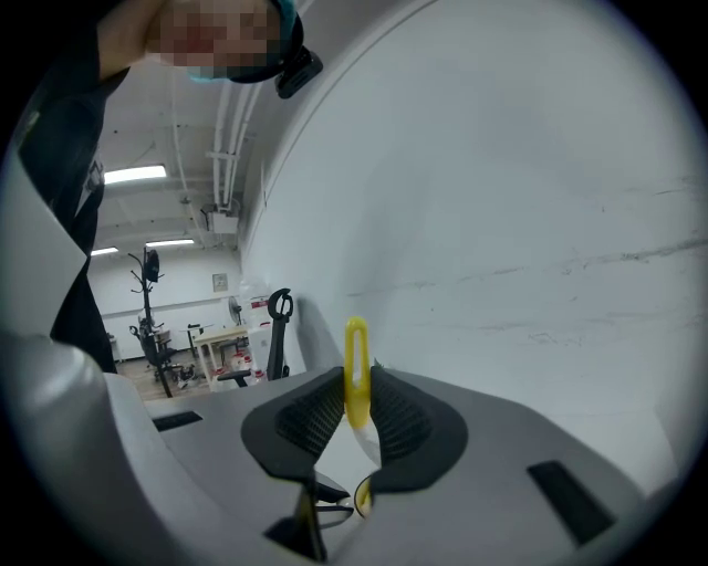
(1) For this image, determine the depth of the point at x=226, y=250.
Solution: Approximately 5.08 m
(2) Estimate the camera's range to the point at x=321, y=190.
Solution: Approximately 0.75 m
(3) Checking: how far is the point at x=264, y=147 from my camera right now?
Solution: Approximately 1.71 m
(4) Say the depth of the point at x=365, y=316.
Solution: Approximately 0.59 m
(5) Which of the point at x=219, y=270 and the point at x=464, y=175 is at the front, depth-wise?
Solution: The point at x=464, y=175
